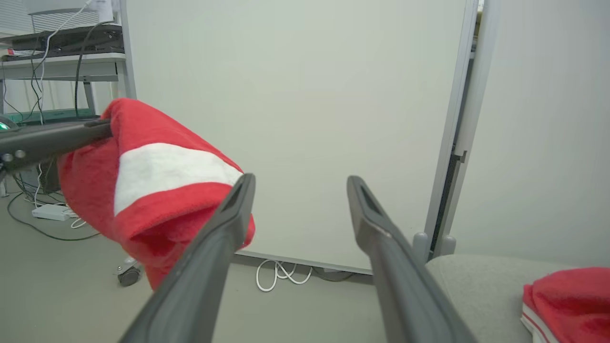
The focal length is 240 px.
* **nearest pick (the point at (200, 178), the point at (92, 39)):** point at (200, 178)
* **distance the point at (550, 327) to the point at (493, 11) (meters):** 0.639
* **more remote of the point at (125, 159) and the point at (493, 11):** point at (493, 11)
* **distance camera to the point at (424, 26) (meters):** 0.558
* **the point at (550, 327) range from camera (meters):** 0.229
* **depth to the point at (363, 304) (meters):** 0.744
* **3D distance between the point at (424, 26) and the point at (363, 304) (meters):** 0.812
